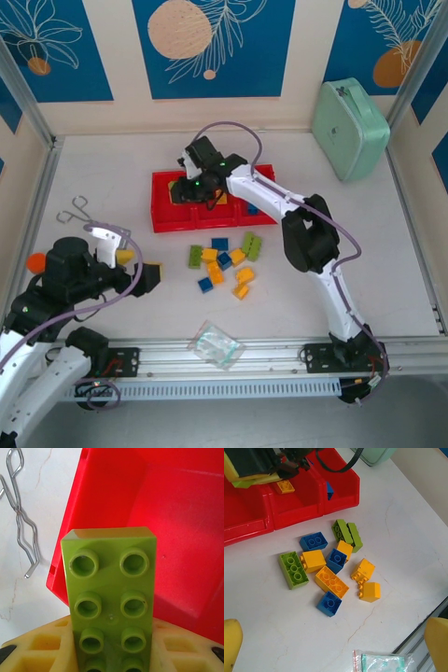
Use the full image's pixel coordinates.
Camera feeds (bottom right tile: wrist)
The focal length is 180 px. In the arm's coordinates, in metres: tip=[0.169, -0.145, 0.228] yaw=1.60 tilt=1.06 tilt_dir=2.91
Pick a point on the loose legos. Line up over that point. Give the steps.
Loose legos: at (329, 569)
Where the gripper would land: (272, 657)
Gap right in the picture ≈ 0.081 m
Gap up in the picture ≈ 0.150 m
Picture right, in the arm's axes = (cos(yaw), sin(yaw)) = (cos(1.60), sin(1.60)) = (-0.029, 1.000)
Picture up, in the arm's axes = (-sin(yaw), cos(yaw)) = (-1.000, -0.029)
Move = gap right × picture right + gap up × picture up = 0.081 × (-0.029, 1.000) + 0.150 × (-1.000, -0.029) = (-0.152, 0.077) m
Target = tip + move = (0.169, -0.145) + (-0.152, 0.077) = (0.017, -0.068) m
Length of the move = √((-0.152)² + 0.077²) = 0.170 m
Lined up already (within 0.02 m)? 0.170 ≥ 0.02, so no
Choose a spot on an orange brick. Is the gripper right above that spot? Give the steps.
Orange brick: at (285, 486)
Where the gripper would land: (272, 657)
Gap right in the picture ≈ -0.027 m, after correcting for the viewing angle (in raw pixels, the point is right of the landing spot)
Gap up in the picture ≈ 0.336 m
Picture right, in the arm's axes = (cos(yaw), sin(yaw)) = (cos(1.60), sin(1.60)) = (-0.029, 1.000)
Picture up, in the arm's axes = (-sin(yaw), cos(yaw)) = (-1.000, -0.029)
Move = gap right × picture right + gap up × picture up = -0.027 × (-0.029, 1.000) + 0.336 × (-1.000, -0.029) = (-0.335, -0.037) m
Target = tip + move = (0.169, -0.145) + (-0.335, -0.037) = (-0.166, -0.182) m
Length of the move = √((-0.335)² + (-0.037)²) = 0.337 m
Lined up (within 0.02 m)? 0.337 ≥ 0.02, so no
